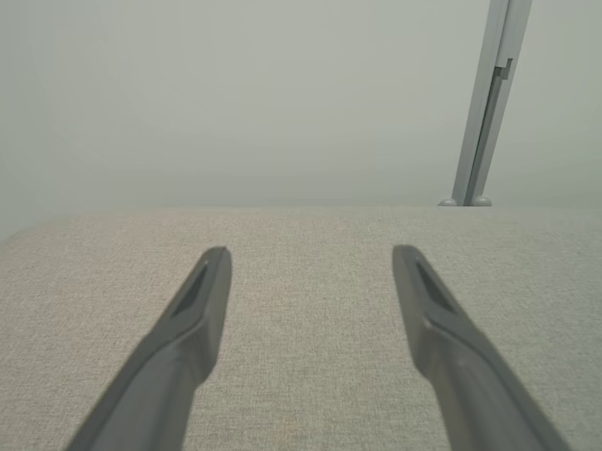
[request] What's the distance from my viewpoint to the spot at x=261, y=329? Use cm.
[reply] Close to 30.2 centimetres.
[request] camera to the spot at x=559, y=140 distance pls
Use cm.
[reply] Estimated at 74.5 centimetres.
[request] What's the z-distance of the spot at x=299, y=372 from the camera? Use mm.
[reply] Depth: 268 millimetres.
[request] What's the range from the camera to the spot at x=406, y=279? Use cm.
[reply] Somewhere near 9.3 centimetres.
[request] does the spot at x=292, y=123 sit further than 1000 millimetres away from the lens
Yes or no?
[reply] No
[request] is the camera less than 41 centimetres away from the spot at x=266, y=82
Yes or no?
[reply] No
